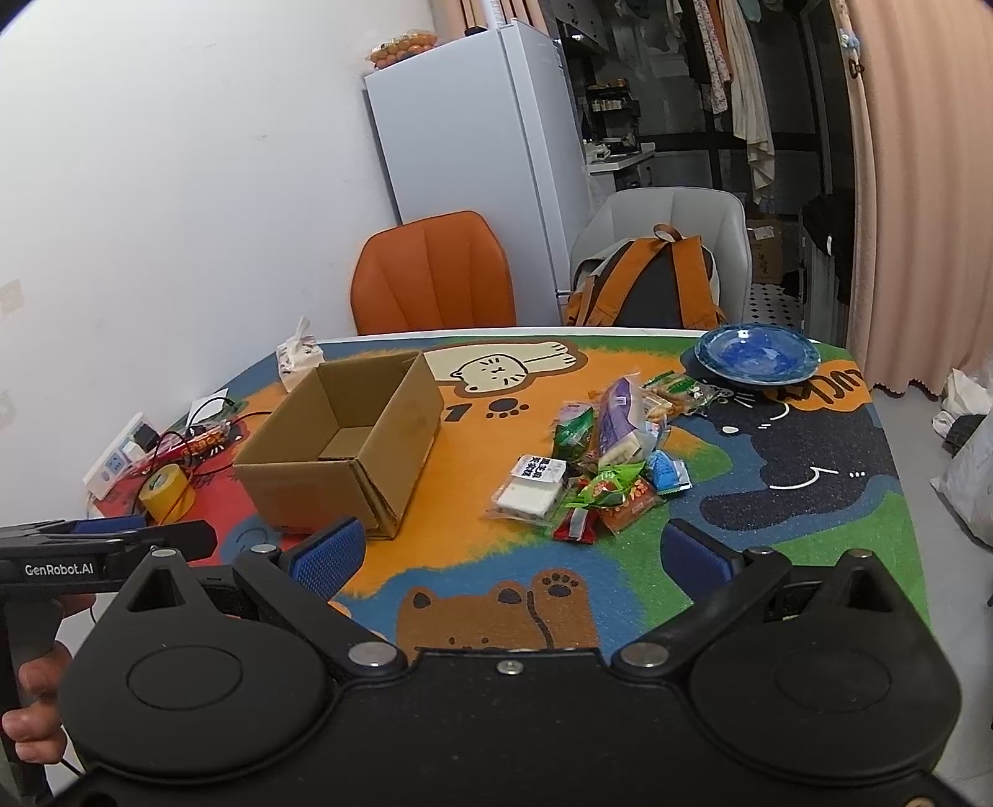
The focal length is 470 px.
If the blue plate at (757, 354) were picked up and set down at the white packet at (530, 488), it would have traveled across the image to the left.
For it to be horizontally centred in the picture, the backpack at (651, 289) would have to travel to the left.
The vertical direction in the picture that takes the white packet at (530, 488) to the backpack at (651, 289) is up.
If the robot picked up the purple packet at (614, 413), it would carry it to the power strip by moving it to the left in the frame.
